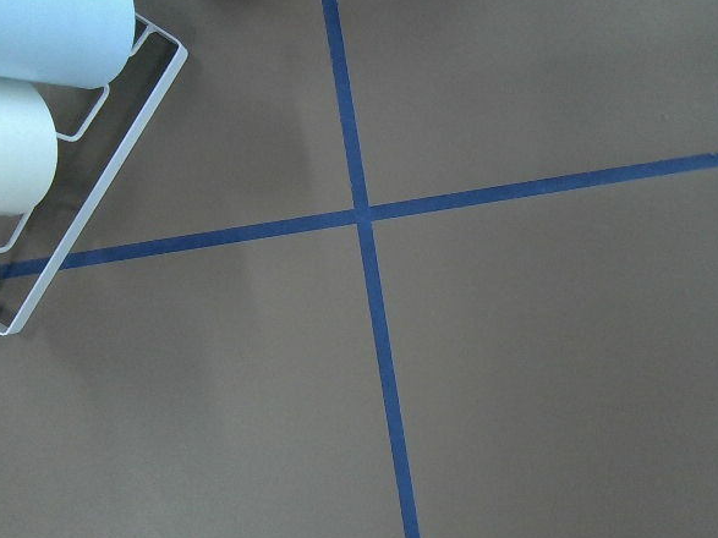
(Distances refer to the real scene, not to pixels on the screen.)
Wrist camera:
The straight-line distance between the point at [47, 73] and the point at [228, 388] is 21.1 cm.
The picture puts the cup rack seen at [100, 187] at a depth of 37.3 cm.
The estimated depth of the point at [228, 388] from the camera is 37.7 cm.
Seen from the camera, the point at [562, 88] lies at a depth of 36.9 cm.
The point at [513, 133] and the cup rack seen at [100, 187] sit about 27.0 cm from each other.
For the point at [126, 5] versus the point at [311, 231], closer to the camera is the point at [126, 5].
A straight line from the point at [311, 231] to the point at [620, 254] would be 20.2 cm long.
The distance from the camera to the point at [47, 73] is 27.0 cm.
